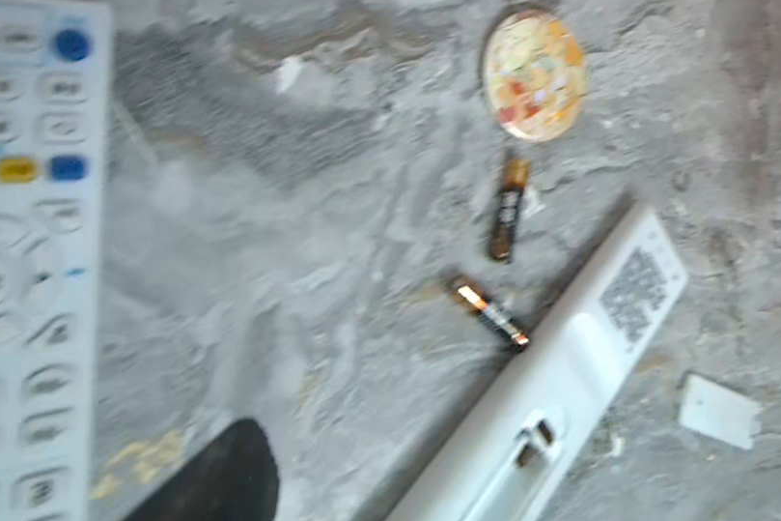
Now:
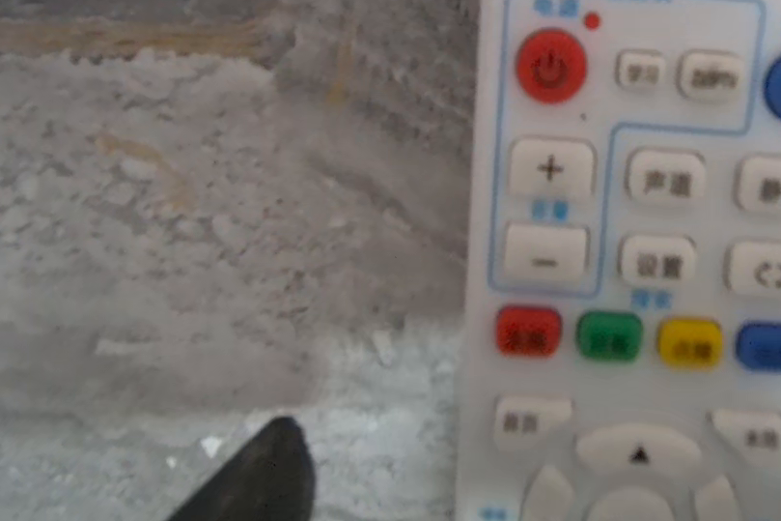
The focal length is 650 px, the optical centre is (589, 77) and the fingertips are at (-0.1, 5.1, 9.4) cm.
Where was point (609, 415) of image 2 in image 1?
out of view
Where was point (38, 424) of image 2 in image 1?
out of view
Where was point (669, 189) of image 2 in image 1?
out of view
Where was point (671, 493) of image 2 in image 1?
[10, 252]
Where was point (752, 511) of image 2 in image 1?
[67, 259]
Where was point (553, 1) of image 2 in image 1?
out of view
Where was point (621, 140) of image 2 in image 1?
out of view
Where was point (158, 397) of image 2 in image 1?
out of view
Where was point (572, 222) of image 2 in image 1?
out of view
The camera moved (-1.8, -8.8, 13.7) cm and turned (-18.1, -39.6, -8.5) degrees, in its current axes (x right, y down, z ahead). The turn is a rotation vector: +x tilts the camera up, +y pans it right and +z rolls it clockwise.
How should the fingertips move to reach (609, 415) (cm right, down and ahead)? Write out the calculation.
Match in image 1: out of view, so can't triangulate
Depth by eye ~ 8.6 cm
Right of the camera ~ 0.3 cm
Down from the camera ~ 4.2 cm
Offset = (right, down, depth) - fingertips = (0.3, 4.2, 8.6) - (-0.1, 5.1, 9.4) = (0.4, -0.9, -0.8) cm
Between the fingers? maybe
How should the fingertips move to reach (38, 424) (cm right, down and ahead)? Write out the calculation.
Match in image 1: out of view, so can't triangulate
Depth by eye ~ 10.6 cm
Right of the camera ~ -9.0 cm
Down from the camera ~ 5.3 cm
Offset = (right, down, depth) - fingertips = (-9.0, 5.3, 10.6) - (-0.1, 5.1, 9.4) = (-8.9, 0.2, 1.2) cm
Between the fingers? no
